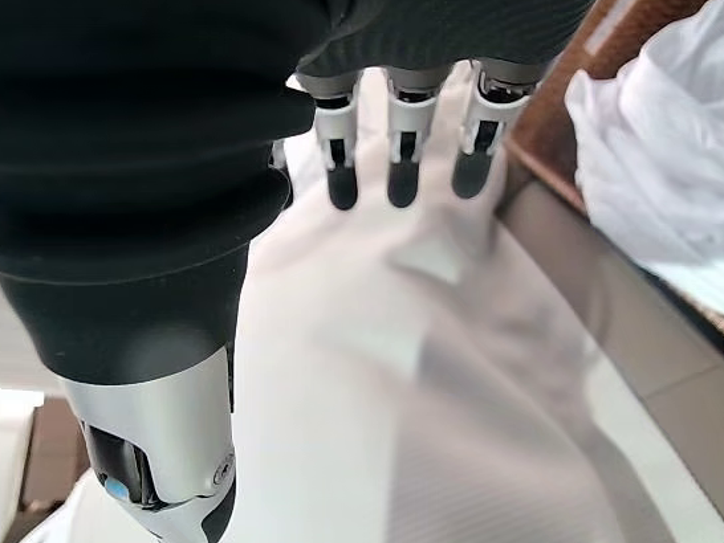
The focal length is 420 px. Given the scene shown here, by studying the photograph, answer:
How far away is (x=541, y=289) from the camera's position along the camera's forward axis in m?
0.400

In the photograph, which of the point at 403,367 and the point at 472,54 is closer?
the point at 472,54

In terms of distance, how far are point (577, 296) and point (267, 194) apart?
15.16 inches

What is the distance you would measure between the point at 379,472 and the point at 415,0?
0.244m

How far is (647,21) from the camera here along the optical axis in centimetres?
43.6

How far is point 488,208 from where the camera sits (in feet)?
1.556

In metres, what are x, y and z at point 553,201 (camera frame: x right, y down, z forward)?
(0.196, -0.070, 0.450)

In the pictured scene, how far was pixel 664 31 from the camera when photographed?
38.0 cm

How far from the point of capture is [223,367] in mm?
71

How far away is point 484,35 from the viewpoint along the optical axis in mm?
92

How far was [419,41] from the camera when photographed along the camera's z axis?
0.306ft

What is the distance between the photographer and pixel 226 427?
0.252 feet

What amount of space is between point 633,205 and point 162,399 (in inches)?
14.33

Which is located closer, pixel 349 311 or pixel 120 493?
pixel 120 493

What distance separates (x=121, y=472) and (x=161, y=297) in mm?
37

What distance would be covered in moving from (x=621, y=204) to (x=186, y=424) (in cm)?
36.4

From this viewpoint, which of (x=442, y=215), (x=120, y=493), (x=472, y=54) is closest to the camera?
(x=120, y=493)

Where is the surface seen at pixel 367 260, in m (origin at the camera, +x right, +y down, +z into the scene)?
(0.005, -0.009, 0.370)

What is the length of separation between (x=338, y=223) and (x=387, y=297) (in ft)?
0.347

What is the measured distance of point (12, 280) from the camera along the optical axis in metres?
0.050

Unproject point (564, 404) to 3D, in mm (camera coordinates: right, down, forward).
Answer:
(158, 105, 329)

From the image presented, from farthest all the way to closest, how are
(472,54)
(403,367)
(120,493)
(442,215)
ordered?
1. (442,215)
2. (403,367)
3. (472,54)
4. (120,493)

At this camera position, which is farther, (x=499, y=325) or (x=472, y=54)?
(x=499, y=325)
